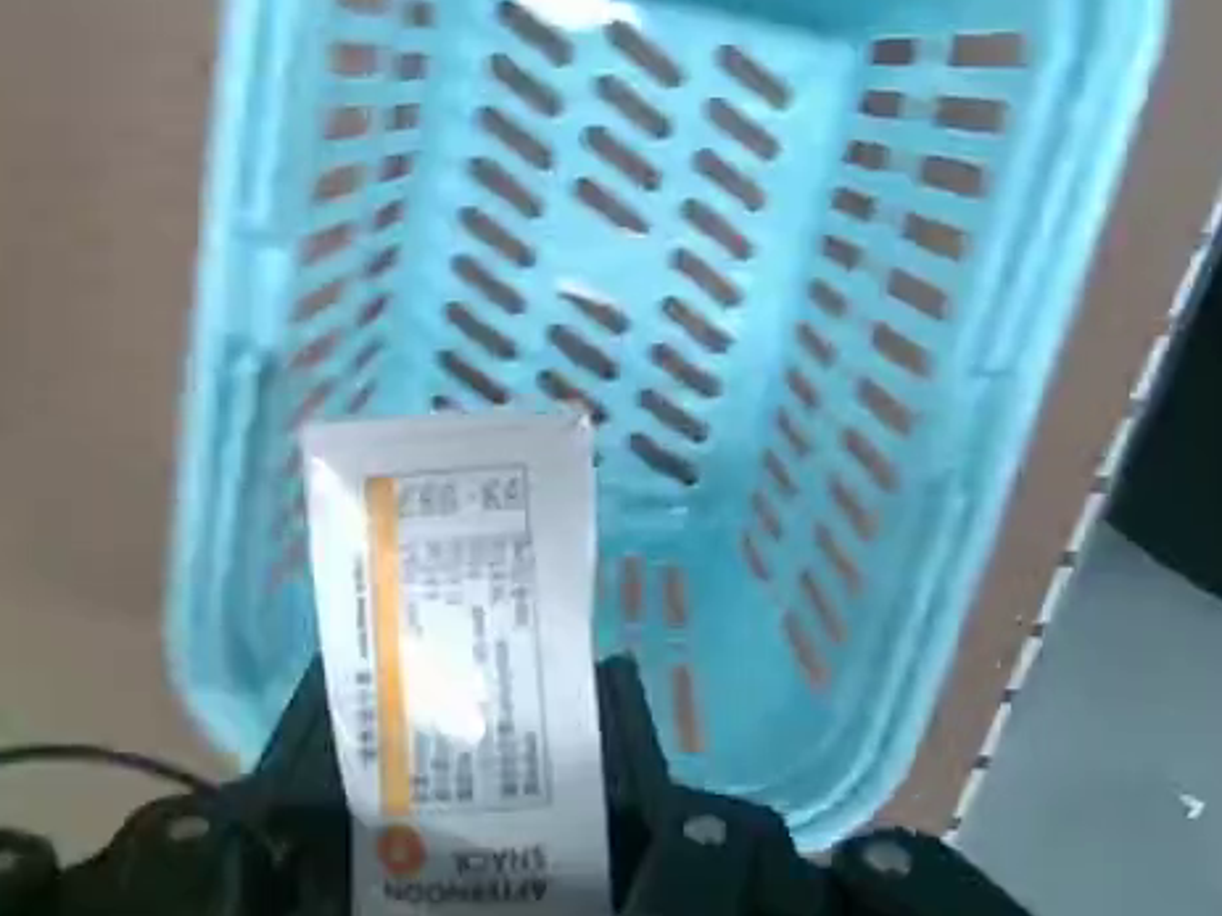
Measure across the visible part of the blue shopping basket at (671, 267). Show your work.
Real size ≈ 23.4 cm
Edge pixels: (207, 197), (1065, 329)
Size in pixels = sqrt((1065 - 207)^2 + (329 - 197)^2) = 868 px
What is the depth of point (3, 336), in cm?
47.5
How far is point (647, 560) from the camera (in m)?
0.468
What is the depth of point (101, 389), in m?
0.481
